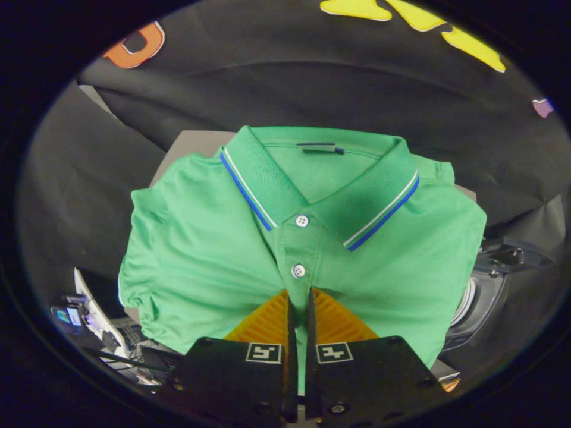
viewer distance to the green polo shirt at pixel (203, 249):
15 cm.
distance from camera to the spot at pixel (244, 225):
15 cm.
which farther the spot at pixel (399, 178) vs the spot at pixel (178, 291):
The spot at pixel (178, 291).
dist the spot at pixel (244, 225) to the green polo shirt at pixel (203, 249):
5 cm.
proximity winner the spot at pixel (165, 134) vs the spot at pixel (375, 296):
The spot at pixel (375, 296).
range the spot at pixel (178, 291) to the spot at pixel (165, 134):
91 cm.
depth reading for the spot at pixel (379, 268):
13 cm.
